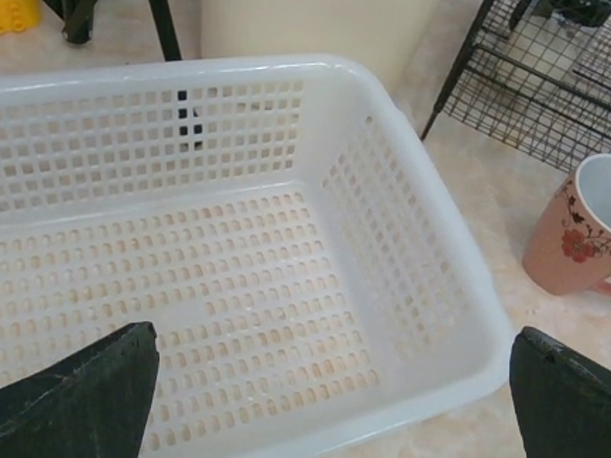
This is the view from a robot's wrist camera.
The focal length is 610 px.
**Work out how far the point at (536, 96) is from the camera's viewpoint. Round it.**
57 centimeters

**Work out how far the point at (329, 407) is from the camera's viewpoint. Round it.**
40 centimeters

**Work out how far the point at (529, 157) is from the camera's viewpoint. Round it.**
59 centimeters

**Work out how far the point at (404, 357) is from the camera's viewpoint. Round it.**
41 centimeters

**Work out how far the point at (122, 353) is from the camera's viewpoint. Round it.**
13 centimeters

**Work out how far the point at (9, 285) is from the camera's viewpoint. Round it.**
41 centimeters

